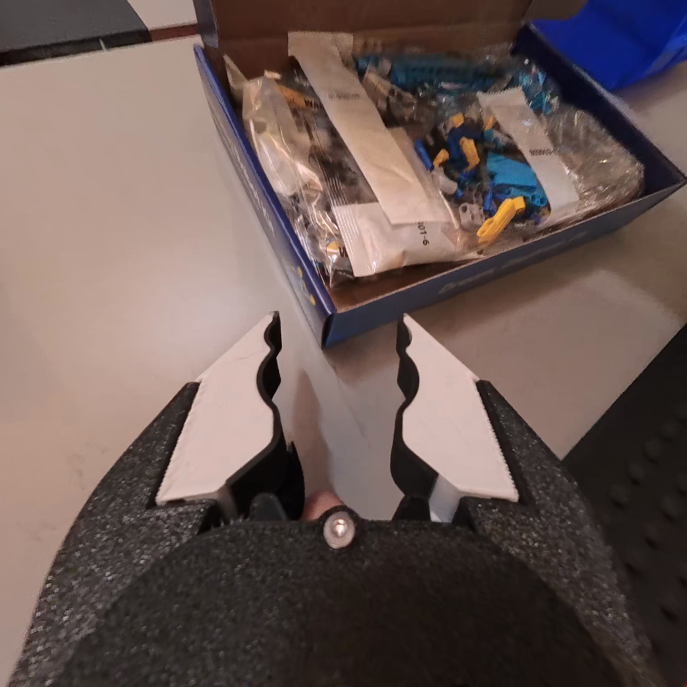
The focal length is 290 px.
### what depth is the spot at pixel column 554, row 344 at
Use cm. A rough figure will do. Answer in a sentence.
I'd say 23 centimetres.

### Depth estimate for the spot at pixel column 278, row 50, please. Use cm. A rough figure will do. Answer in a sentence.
Its depth is about 22 centimetres.

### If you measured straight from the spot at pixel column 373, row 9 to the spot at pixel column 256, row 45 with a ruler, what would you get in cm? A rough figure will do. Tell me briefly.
Close to 10 centimetres.

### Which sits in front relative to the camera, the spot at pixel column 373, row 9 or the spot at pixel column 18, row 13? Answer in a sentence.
The spot at pixel column 373, row 9 is closest.

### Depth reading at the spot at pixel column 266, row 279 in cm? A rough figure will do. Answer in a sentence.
The camera is 21 centimetres from the spot at pixel column 266, row 279.

